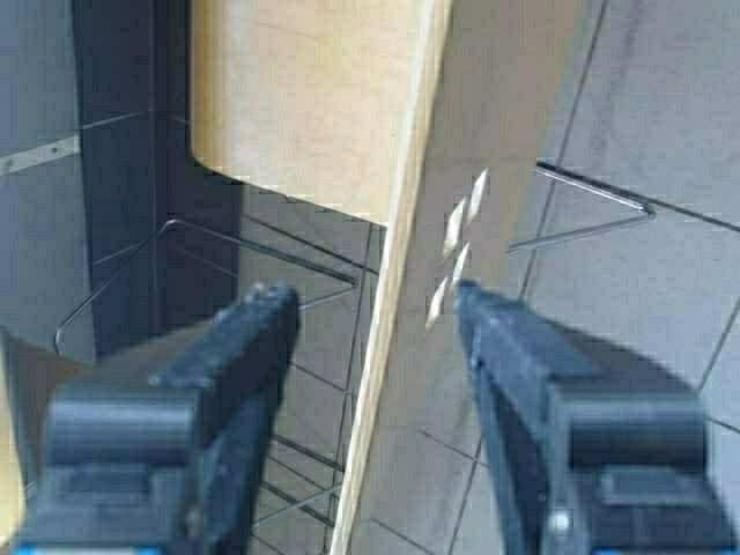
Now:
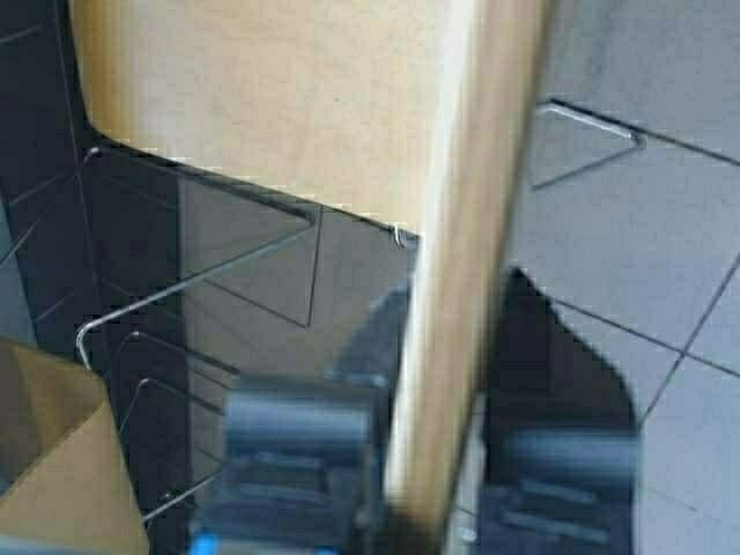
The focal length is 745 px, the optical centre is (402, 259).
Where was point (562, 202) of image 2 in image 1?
[576, 264]
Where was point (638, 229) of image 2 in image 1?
[644, 287]
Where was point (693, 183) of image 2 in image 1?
[689, 243]
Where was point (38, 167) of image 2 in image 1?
[123, 228]
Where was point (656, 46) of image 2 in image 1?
[651, 124]
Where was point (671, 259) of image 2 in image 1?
[674, 315]
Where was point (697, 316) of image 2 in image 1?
[701, 370]
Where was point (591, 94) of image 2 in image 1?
[598, 166]
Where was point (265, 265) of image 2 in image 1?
[311, 328]
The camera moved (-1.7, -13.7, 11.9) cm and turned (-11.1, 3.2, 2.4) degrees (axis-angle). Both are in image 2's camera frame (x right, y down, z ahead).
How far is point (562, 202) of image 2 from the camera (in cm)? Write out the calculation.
Same point in image 1: (576, 264)
Lens distortion: small
With the camera's turn undone = (576, 264) rotated by (11.1, -3.2, -2.4) degrees = (532, 112)
Disparity in y = 112 - 202 = -90 px
Pixels from centre = 112 - 259 = -147 px
Depth = (focal length * move down - pixels from centre * move ahead) / disparity = (745 * (-13.7) - (-147) * 11.9) / (-90) = (-10206.5 - (-1749.3)) / (-90) = -8457.2 / (-90) = 94.0 cm
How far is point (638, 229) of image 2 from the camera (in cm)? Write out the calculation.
Same point in image 1: (644, 287)
Lens distortion: small
With the camera's turn undone = (644, 287) rotated by (11.1, -3.2, -2.4) degrees = (599, 133)
Disparity in y = 133 - 229 = -96 px
Pixels from centre = 133 - 259 = -126 px
Depth = (focal length * move down - pixels from centre * move ahead) / disparity = (745 * (-13.7) - (-126) * 11.9) / (-96) = (-10206.5 - (-1499.4)) / (-96) = -8707.1 / (-96) = 90.7 cm
